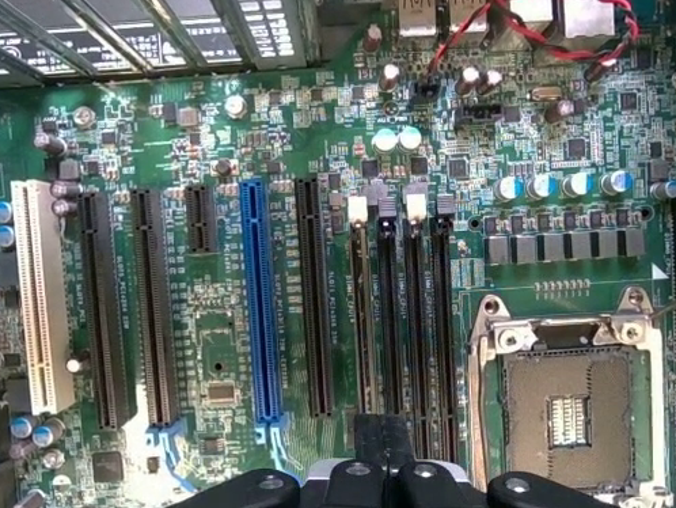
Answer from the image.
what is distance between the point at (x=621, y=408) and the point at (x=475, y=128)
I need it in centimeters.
12.4 centimeters
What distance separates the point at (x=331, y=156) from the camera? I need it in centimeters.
20.9 centimeters
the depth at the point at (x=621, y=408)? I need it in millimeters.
207 millimeters
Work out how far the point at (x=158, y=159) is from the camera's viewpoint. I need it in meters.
0.209 meters
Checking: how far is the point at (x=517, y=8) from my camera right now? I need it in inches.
7.1 inches
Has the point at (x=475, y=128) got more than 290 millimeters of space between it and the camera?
no
